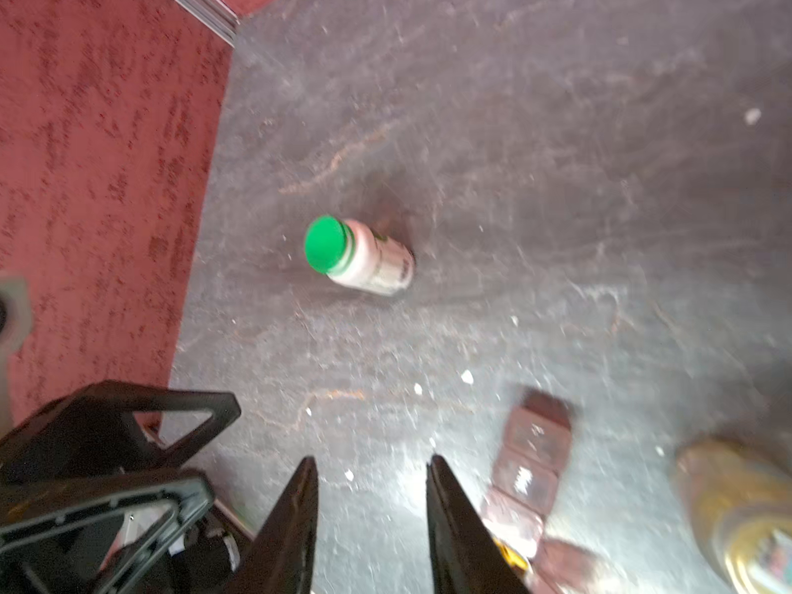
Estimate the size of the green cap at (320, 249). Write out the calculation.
Actual size: about 4.0 cm
Opposite edges: (310, 265), (340, 220)
Size in pixels = sqrt((340 - 310)^2 + (265 - 220)^2) = 54 px
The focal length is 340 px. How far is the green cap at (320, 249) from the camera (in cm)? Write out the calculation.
Depth = focal length * actual size / size in pixels = 340 * 4.0 / 54 = 25.2 cm
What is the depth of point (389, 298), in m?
0.343
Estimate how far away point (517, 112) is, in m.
0.292
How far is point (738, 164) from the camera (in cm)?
20.7
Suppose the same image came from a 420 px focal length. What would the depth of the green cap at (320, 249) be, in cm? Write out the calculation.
Depth = focal length * actual size / size in pixels = 420 * 4.0 / 54 = 31.1 cm
